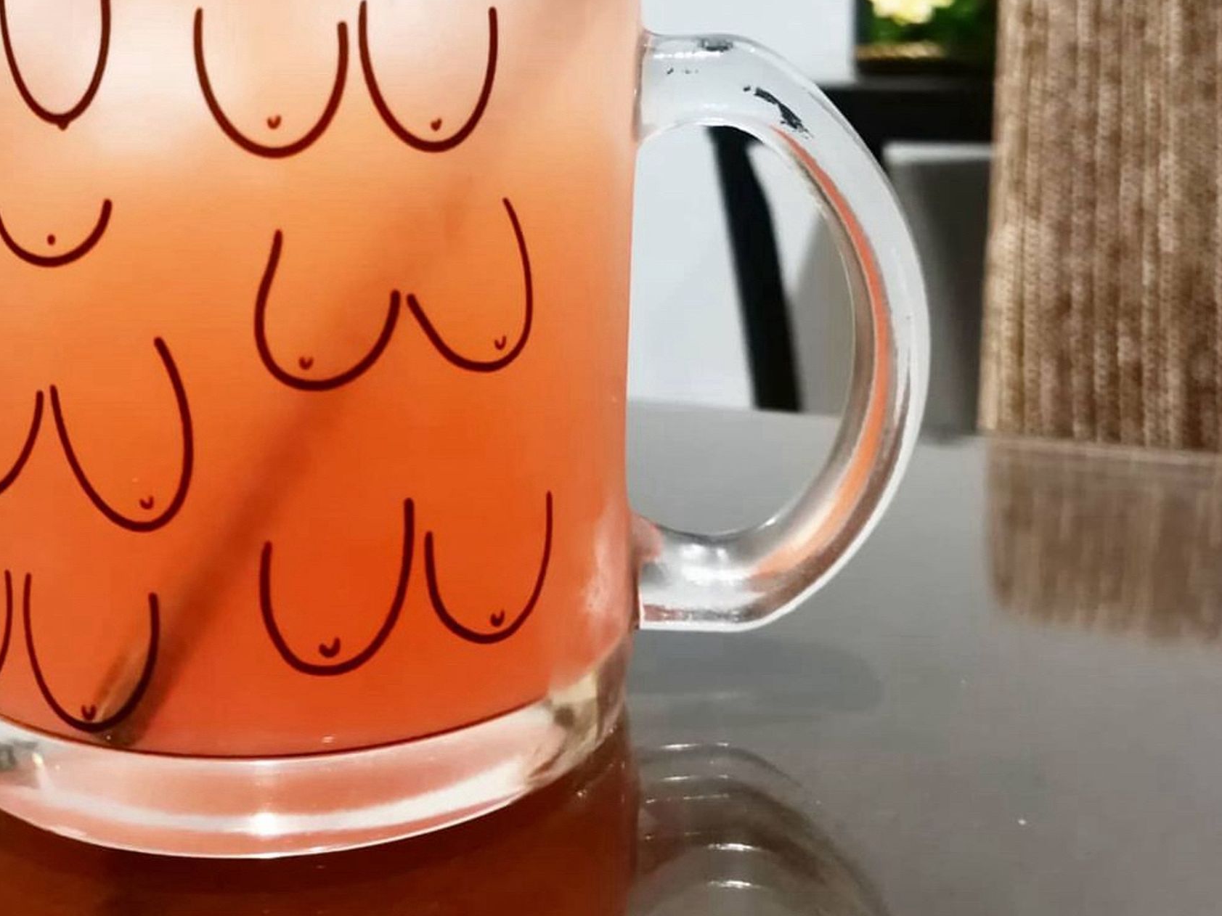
Next: overall length of the mug handle.
A: 14.2 centimetres
B: 6.5 centimetres

B

The clear glass cup — depth?
A: 39.5 centimetres
B: 24.2 centimetres
C: 14.8 centimetres
D: 64.5 centimetres

B

Camera distance of the mug base?
A: 16.5 centimetres
B: 24.4 centimetres

B

